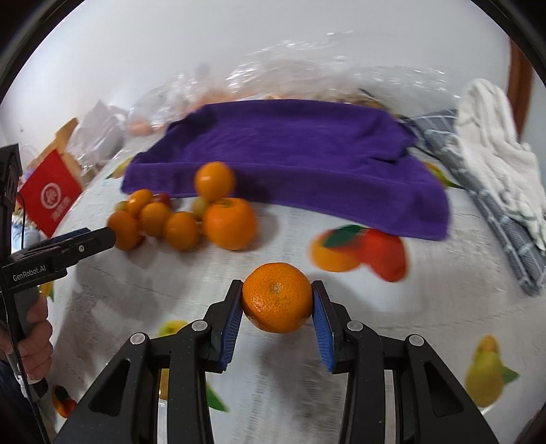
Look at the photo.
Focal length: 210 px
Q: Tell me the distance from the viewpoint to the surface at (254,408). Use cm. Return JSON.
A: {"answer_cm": 9.2}
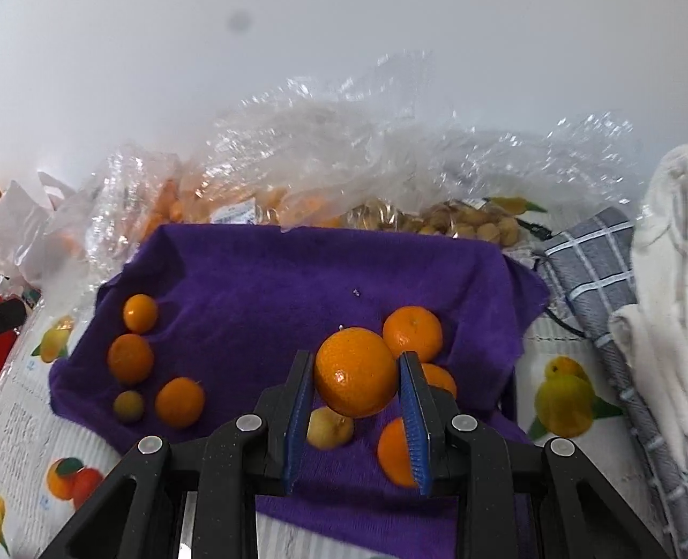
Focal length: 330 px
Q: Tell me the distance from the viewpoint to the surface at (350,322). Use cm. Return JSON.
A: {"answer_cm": 24.2}
